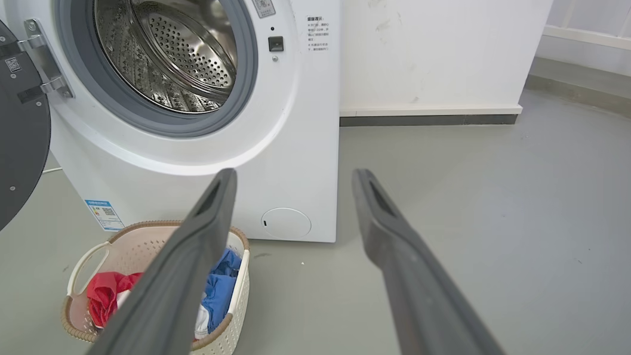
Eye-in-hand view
Roughly how far is the spot at pixel (577, 14) from the spot at pixel (561, 340) in the actual scene? Answer: 1384 millimetres.
From where this photo was taken, how far away is the spot at pixel (513, 89)? Answer: 1072 millimetres.
distance camera the spot at pixel (501, 93) Answer: 1084 millimetres.
Can you tell me which is farther away, the spot at pixel (577, 14) or the spot at pixel (188, 289)? Answer: The spot at pixel (577, 14).
Please tell me the depth of the spot at pixel (561, 340) as seen from the camera. Answer: 574 millimetres.
Q: distance between the spot at pixel (501, 93) and the spot at pixel (513, 89)? Answer: 40 millimetres.
Depth of the spot at pixel (438, 84) minus depth of the spot at pixel (575, 244)? Answer: 333 millimetres.
Say how far the spot at pixel (188, 289) is from the spot at pixel (438, 84). Answer: 1150 millimetres.
